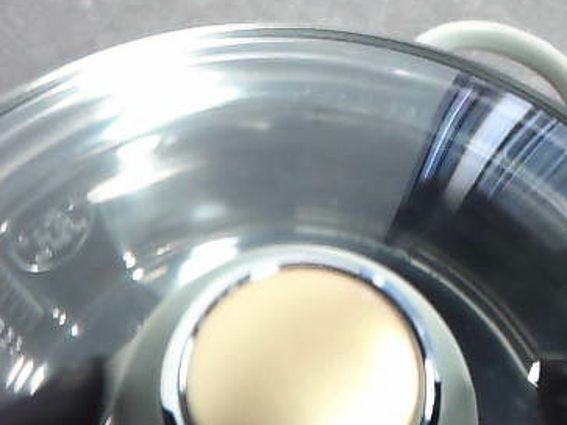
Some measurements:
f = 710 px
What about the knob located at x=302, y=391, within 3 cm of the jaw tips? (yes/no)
yes
